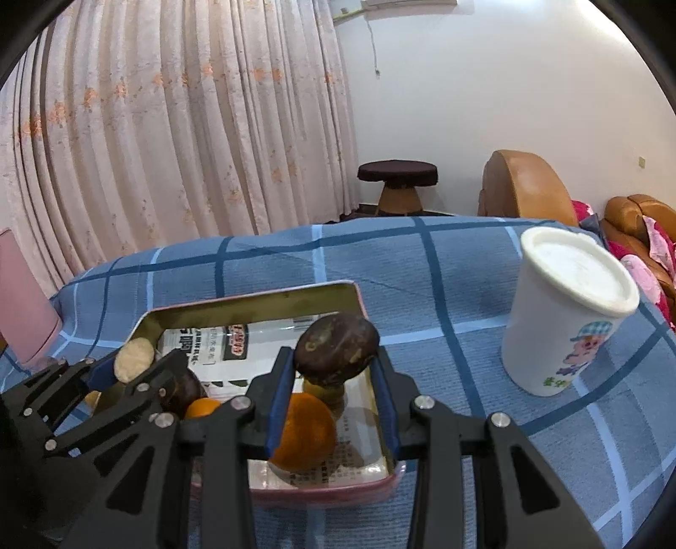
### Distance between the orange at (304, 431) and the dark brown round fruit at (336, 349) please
Around 0.050 m

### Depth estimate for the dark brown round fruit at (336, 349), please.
Around 0.105 m

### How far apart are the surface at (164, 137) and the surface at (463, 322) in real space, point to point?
Around 1.278 m

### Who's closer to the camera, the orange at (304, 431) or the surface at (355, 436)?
The orange at (304, 431)

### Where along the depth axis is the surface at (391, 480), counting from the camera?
Around 0.082 m

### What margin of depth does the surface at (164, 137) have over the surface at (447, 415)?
Around 0.769 m

